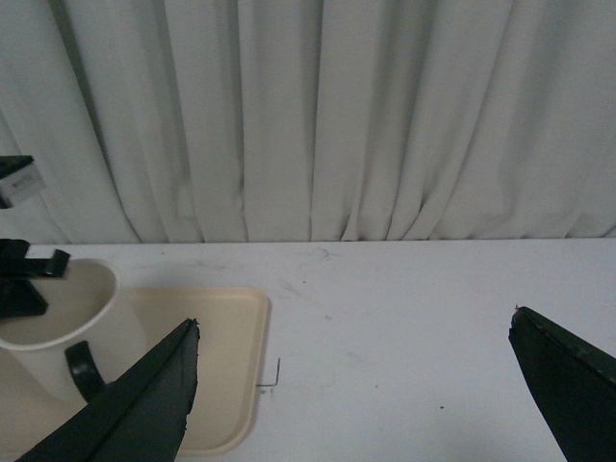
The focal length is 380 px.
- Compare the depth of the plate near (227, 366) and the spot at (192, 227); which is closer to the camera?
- the plate near (227, 366)
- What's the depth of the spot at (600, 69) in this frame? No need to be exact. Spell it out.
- forty-five centimetres
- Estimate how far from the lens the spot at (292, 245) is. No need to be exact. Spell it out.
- sixty-one centimetres
